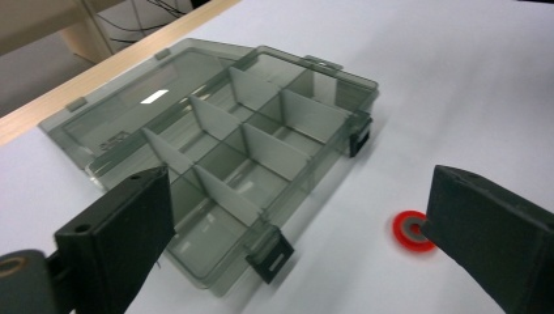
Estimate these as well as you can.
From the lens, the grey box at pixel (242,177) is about 0.232 m away.
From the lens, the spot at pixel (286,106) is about 0.244 m away.
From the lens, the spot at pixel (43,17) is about 1.252 m away.
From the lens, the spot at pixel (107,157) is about 0.211 m away.
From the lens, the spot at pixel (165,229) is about 0.084 m away.
